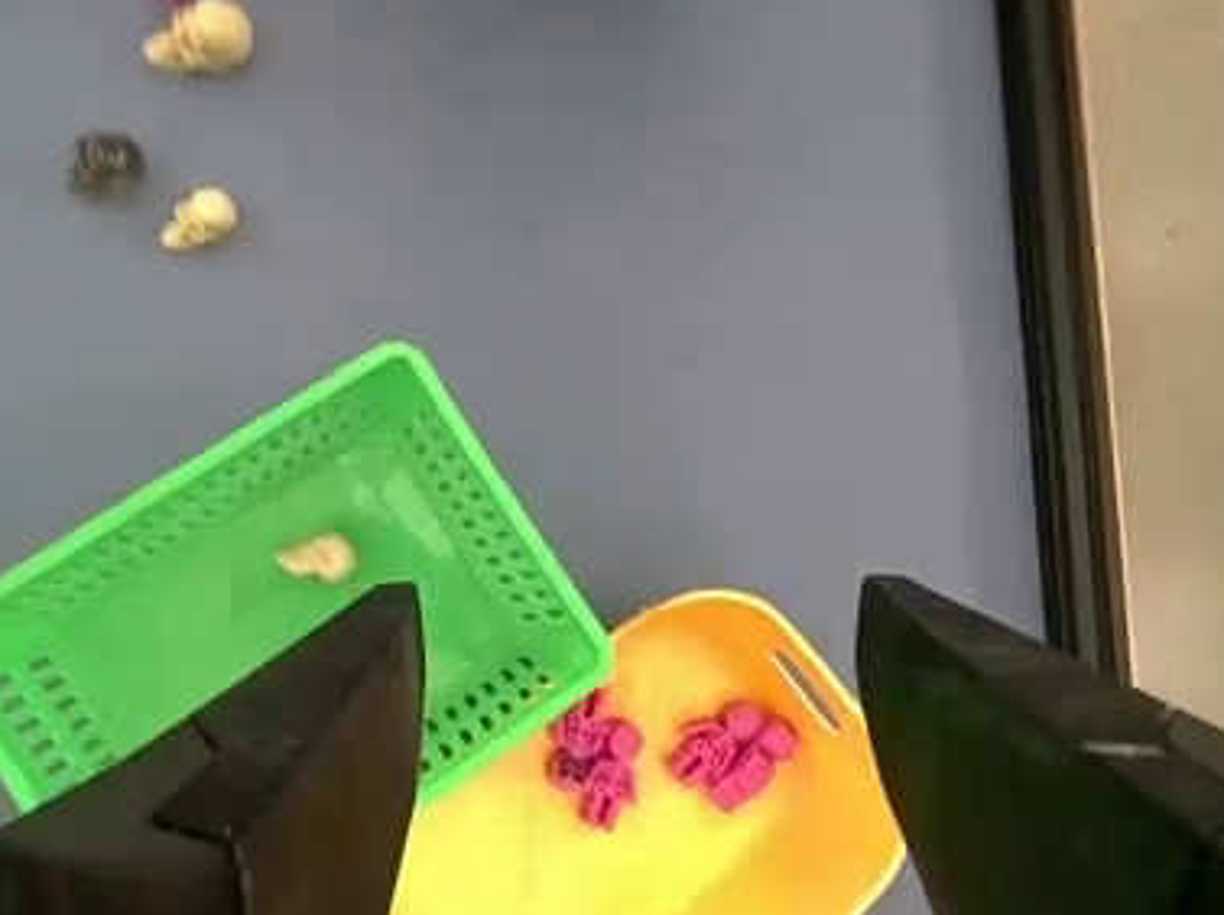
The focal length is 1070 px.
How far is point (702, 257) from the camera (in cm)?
37.0
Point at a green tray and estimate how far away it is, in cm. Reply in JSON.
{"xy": [141, 614], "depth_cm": 32.8}
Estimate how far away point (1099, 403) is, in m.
0.374
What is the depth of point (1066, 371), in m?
0.375
